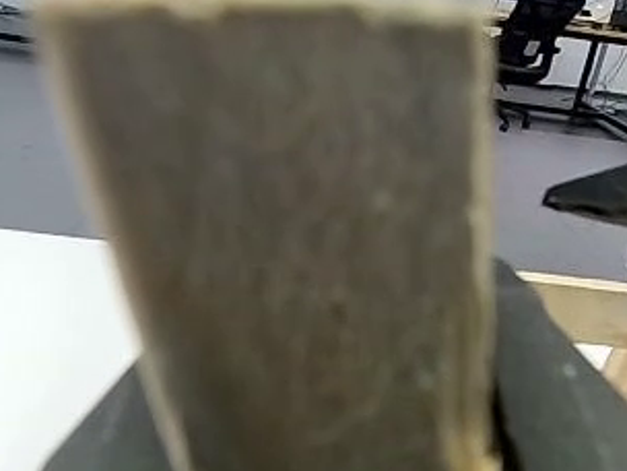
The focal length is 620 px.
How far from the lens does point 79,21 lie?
0.048m

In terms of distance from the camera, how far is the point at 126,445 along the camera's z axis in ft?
0.201

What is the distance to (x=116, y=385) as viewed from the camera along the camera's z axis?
68 millimetres

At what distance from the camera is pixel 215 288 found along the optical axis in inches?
2.12

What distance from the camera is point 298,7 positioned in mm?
48

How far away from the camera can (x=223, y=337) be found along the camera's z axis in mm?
55

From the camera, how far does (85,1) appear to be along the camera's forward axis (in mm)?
48

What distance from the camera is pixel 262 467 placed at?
2.24 inches
